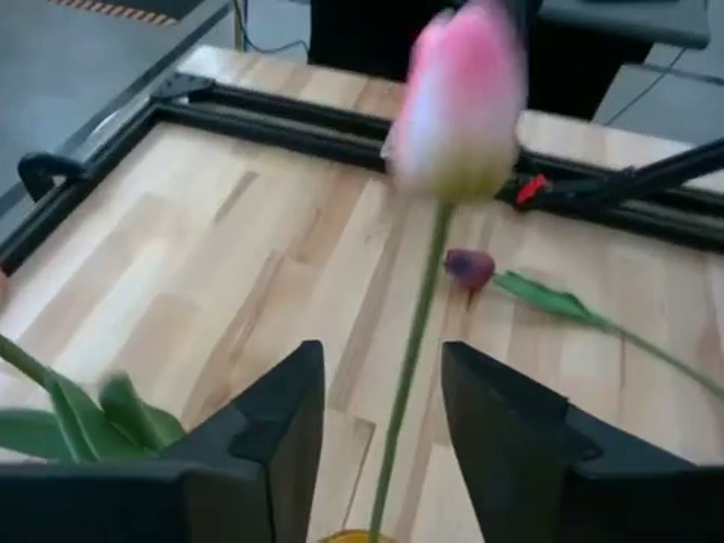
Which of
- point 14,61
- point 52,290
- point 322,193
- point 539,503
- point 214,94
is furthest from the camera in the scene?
point 14,61

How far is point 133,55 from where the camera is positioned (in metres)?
2.25

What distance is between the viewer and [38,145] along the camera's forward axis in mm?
1823

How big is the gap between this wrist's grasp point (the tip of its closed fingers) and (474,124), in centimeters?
5.6

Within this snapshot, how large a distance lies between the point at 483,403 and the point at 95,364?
15.21 inches

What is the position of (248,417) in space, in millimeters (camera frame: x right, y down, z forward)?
(-16, 21, 68)

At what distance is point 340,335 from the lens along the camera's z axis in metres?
0.42

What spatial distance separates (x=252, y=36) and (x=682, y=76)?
6.808ft

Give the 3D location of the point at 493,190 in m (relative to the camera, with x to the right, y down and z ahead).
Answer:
(0.032, -0.020, 0.122)

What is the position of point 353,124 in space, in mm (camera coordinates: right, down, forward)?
(-11, -172, 572)

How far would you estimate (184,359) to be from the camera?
392mm

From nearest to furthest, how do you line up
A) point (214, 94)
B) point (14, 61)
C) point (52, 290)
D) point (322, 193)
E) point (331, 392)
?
1. point (331, 392)
2. point (52, 290)
3. point (322, 193)
4. point (214, 94)
5. point (14, 61)

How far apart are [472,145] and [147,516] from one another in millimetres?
99

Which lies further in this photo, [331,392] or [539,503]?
[331,392]

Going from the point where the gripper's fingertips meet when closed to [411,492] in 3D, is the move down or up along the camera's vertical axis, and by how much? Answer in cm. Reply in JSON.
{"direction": "down", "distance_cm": 13.4}

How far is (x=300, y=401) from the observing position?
75 millimetres

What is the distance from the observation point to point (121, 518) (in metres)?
0.04

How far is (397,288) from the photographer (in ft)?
1.48

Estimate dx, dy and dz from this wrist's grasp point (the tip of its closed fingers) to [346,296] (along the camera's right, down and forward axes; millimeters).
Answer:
(-20, 2, 331)

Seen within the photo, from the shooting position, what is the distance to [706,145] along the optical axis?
1.425ft

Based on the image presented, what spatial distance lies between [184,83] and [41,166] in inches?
7.97

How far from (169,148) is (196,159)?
1.51 inches

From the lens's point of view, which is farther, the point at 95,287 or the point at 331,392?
the point at 95,287

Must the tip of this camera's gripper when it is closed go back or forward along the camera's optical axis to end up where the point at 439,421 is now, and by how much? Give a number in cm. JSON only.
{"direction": "forward", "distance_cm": 26.3}

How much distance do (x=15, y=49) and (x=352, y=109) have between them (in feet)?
8.06

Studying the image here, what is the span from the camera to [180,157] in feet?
1.78

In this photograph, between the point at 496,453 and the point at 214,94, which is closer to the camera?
the point at 496,453
